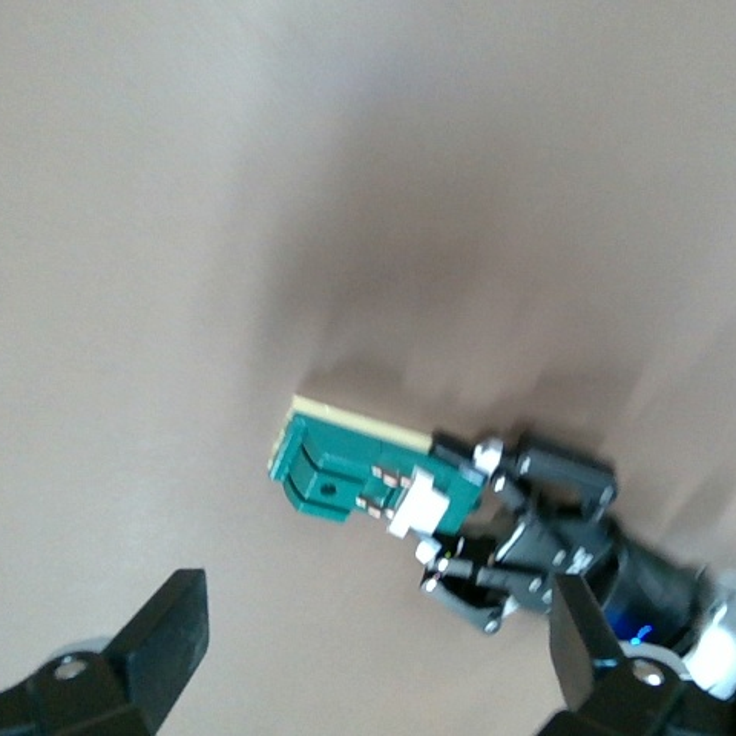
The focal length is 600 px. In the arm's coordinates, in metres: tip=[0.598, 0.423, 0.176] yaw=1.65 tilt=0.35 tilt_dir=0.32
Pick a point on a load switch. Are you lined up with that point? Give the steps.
Load switch: pixel (351, 465)
Where the gripper would land: (371, 334)
Gap right in the image ≈ -0.013 m
Gap up in the image ≈ -0.055 m
Image right, in the arm's axes = (cos(yaw), sin(yaw)) = (cos(1.65), sin(1.65)) = (-0.079, 0.997)
Image up, in the arm's axes = (-sin(yaw), cos(yaw)) = (-0.997, -0.079)
Move = gap right * image right + gap up * image up = -0.013 * (-0.079, 0.997) + (-0.055) * (-0.997, -0.079) = (0.056, -0.009) m
Target = tip + move = (0.598, 0.423) + (0.056, -0.009) = (0.654, 0.414) m
Length of the move = sqrt(0.056^2 + (-0.009)^2) = 0.057 m
Lined up (within 0.02 m)? 0.057 >= 0.02, so no
